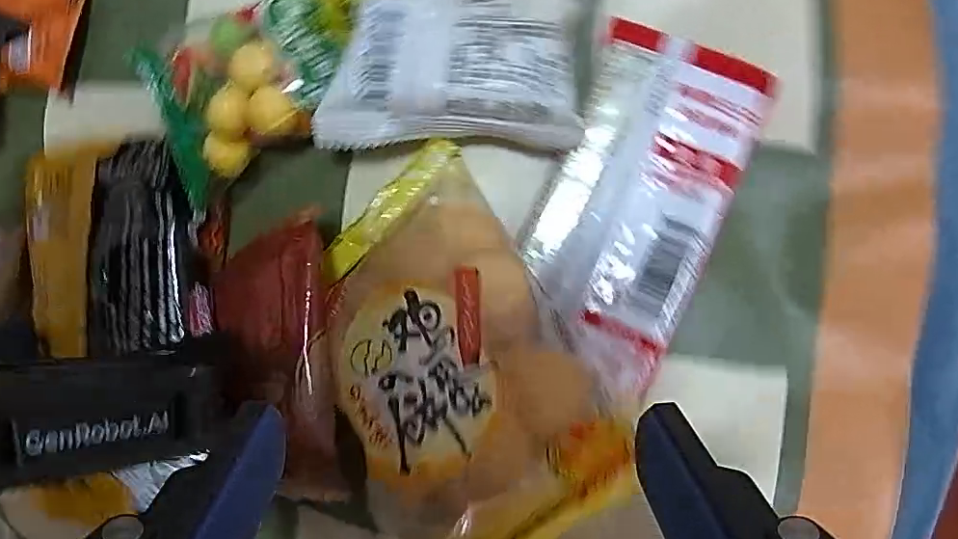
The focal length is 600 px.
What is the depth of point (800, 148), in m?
0.17
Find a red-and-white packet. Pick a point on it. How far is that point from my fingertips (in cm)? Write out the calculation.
Where the fingertips would meet: pixel (464, 418), depth ≈ 12.9 cm
Red-and-white packet: pixel (654, 199), depth ≈ 17.9 cm
Forward = object depth − fingertip depth = 17.9 − 12.9 = 5.0 cm
Right of the fingertips ≈ 6.0 cm
Down from the fingertips ≈ -5.4 cm
Straight-line distance = √(forward² + right² + down²) = √(5.0² + 6.0² + (-5.4)²) = 9.5 cm
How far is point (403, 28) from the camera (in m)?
0.18
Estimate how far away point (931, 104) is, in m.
0.17
